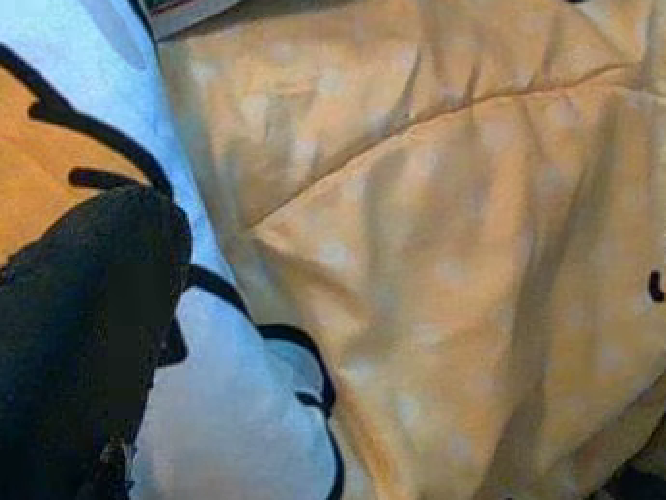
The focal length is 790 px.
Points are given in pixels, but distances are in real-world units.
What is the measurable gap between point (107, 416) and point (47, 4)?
21.4 cm

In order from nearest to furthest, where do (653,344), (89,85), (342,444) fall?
(89,85) < (342,444) < (653,344)

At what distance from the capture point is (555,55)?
0.309 metres

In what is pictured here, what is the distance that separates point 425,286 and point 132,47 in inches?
5.27

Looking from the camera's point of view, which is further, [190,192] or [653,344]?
[653,344]

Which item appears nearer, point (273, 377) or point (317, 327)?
point (273, 377)

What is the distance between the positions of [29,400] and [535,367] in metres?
0.276

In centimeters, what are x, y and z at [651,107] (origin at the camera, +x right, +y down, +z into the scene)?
(13.0, -5.8, 31.6)

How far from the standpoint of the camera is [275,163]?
0.282 m

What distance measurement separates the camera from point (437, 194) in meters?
0.296

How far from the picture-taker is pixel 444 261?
29.8 centimetres

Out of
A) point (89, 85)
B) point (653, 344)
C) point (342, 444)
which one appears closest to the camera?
point (89, 85)

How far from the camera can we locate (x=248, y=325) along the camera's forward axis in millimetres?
254

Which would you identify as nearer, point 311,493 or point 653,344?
point 311,493

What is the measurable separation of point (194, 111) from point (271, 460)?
12.1 cm

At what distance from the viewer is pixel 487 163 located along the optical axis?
0.981 feet

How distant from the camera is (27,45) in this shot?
0.252 metres

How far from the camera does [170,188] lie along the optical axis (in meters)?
0.246

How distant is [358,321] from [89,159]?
0.110 meters

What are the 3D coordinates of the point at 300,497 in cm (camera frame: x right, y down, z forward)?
(-1.1, 8.1, 27.3)

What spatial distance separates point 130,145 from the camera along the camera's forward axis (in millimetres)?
243

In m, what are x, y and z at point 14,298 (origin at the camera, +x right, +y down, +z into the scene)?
(-0.029, 0.004, 0.074)

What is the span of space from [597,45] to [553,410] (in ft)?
0.500
